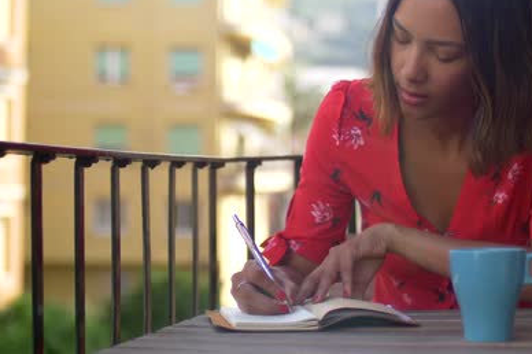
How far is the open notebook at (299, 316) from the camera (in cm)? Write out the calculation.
Opposite edges: (209, 320), (399, 311)
Actual size ≈ 26.1 cm
Size in the image = √((399 - 209)² + (320 - 311)²) = 190 px
Focal length ≈ 1260 px
Depth = focal length · actual size / size in the image = 1260 · 26.1 / 190 = 173.1 cm
